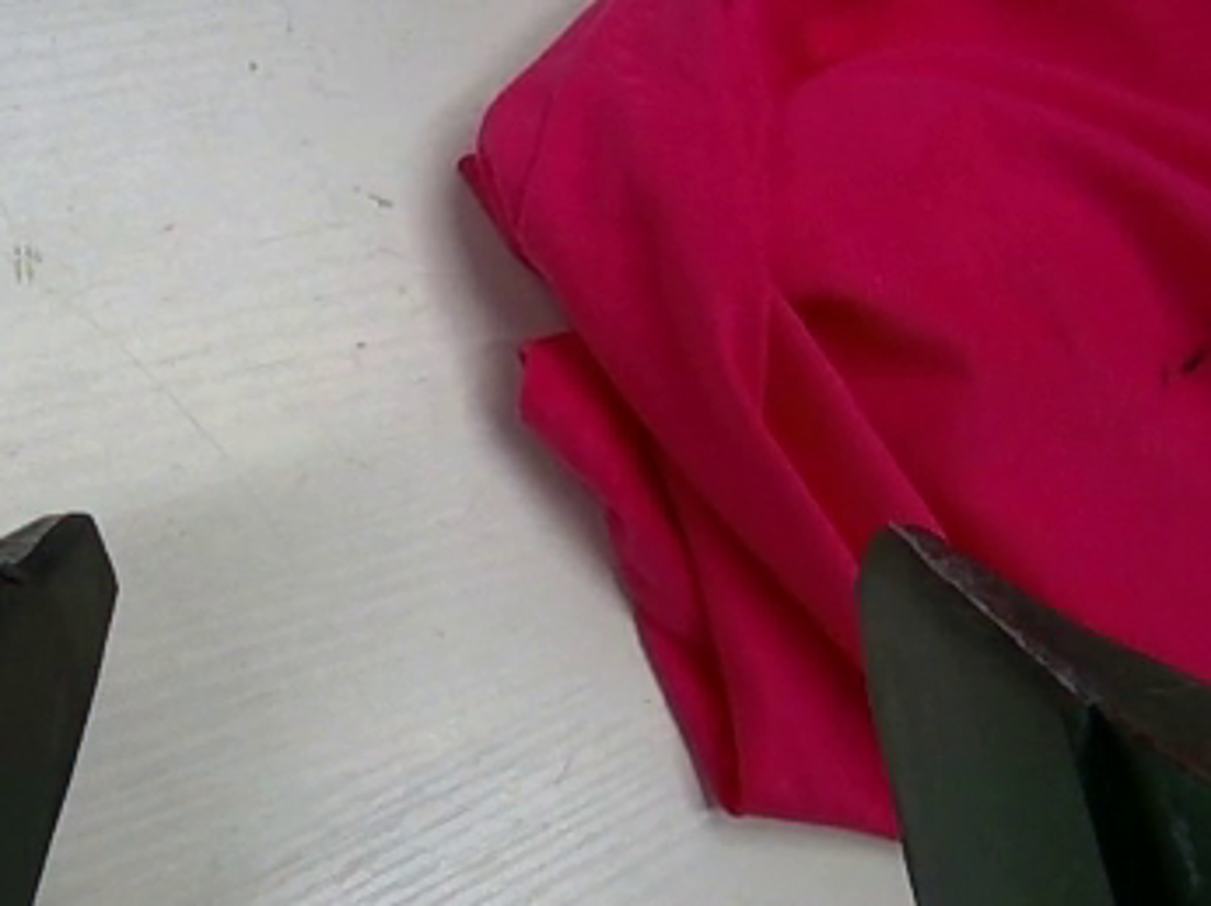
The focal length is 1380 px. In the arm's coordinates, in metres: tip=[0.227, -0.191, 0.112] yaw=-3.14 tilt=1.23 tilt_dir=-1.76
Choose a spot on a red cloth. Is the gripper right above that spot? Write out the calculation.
Red cloth: at (1139, 190)
Where the gripper would land: (232, 647)
Offset right in the image ≈ 0.177 m
Offset up in the image ≈ 0.103 m
Image right, in the arm's axes = (cos(yaw), sin(yaw)) = (cos(-3.14), sin(-3.14)) = (-1.000, -0.002)
Image up, in the arm's axes = (-sin(yaw), cos(yaw)) = (0.002, -1.000)
Move = offset right · image right + offset up · image up = 0.177 · (-1.000, -0.002) + 0.103 · (0.002, -1.000) = (-0.177, -0.103) m
Target = tip + move = (0.227, -0.191) + (-0.177, -0.103) = (0.050, -0.294) m
Distance to move = √((-0.177)² + (-0.103)²) = 0.205 m
Lined up (within 0.02 m)? 0.205 ≥ 0.02, so no
